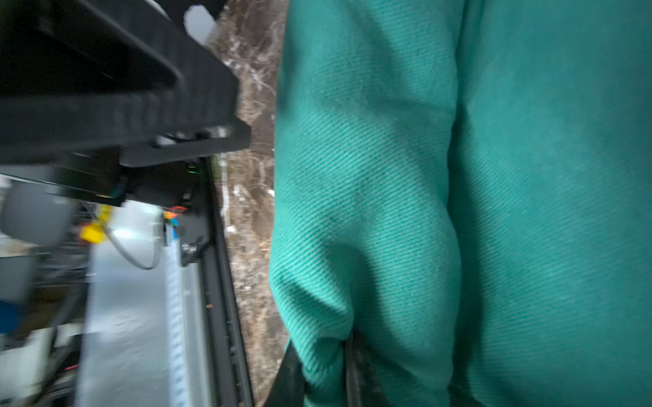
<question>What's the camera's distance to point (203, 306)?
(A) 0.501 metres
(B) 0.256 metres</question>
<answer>B</answer>
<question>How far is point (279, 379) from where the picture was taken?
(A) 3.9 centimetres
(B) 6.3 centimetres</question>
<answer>B</answer>
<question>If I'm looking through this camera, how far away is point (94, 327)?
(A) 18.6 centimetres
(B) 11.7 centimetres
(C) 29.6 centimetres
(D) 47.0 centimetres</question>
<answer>D</answer>
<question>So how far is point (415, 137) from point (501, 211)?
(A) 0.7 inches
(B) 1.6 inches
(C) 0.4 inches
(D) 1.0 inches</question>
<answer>B</answer>
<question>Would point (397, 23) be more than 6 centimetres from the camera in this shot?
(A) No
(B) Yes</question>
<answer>B</answer>
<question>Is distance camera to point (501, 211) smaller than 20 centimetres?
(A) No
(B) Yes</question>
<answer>B</answer>
